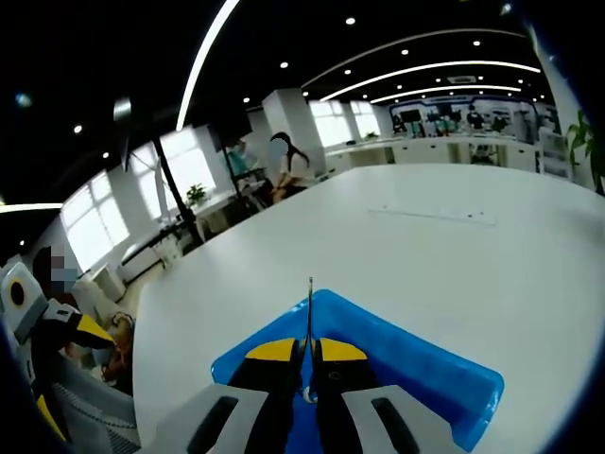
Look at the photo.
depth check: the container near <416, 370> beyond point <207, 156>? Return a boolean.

false

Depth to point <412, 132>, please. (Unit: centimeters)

412.1

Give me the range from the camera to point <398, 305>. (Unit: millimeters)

190

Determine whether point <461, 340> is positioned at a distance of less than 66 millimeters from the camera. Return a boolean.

false

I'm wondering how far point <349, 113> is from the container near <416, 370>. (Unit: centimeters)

640.4

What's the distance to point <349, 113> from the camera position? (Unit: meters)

4.977

